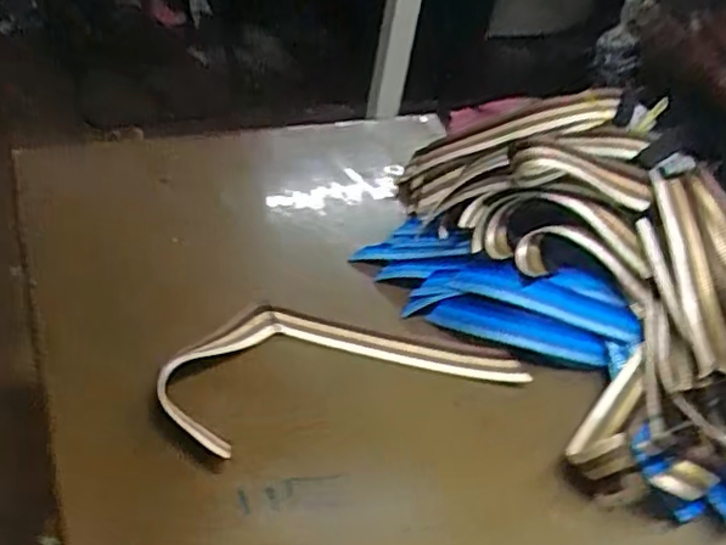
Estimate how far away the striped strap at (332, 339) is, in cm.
49.7
